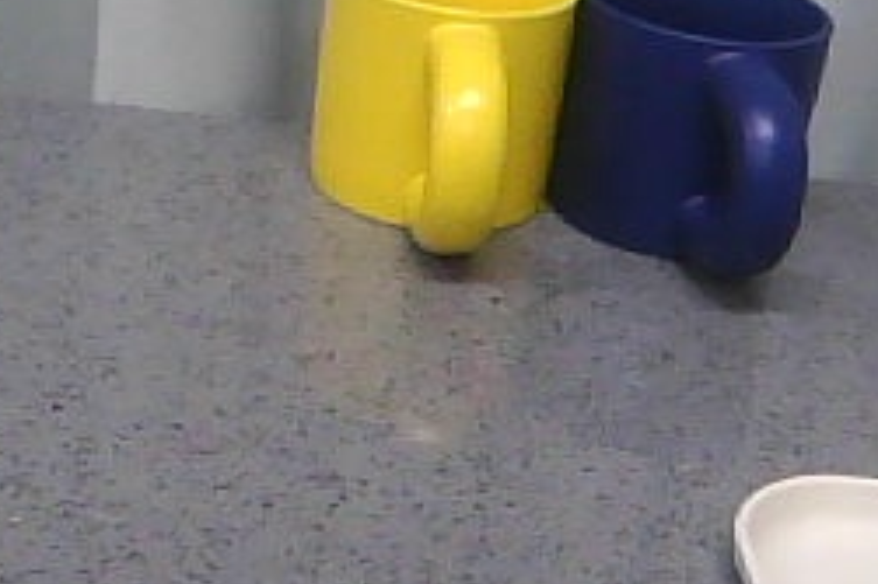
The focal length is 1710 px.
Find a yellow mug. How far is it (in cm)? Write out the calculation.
Location: (445, 26)
Endpoints: (318, 72), (556, 113)
Span in the image = sqrt((556 - 318)^2 + (113 - 72)^2) = 242 px
Physical span ≈ 8.4 cm
Distance from the camera = focal length * physical span / span in the image = 1710 * 8.4 / 242 = 59.4 cm
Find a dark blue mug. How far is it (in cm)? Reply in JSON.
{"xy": [697, 64], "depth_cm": 56.4}
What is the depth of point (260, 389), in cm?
48.9
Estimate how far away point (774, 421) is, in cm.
51.2
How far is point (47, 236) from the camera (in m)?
0.56
